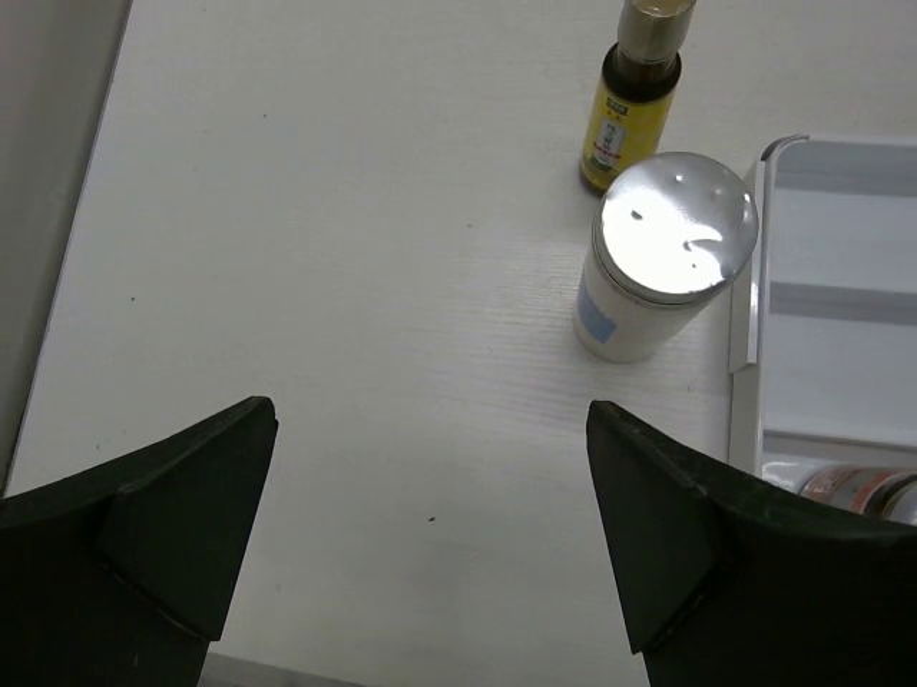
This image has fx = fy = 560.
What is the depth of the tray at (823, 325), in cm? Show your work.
Real size ≈ 18.3 cm
Edge pixels: (822, 136), (822, 465)
Size in pixels = 465 − 136 = 329 px
Depth = focal length × real size / size in pixels = 560 × 18.3 / 329 = 31.1 cm
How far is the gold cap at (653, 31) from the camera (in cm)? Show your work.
Real size ≈ 2.8 cm
Edge pixels: (618, 31), (687, 31)
Size in pixels = 687 − 618 = 69 px
Depth = focal length × real size / size in pixels = 560 × 2.8 / 69 = 22.7 cm
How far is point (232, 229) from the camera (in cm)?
40.3
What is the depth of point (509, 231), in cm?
37.2
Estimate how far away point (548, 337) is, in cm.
35.5
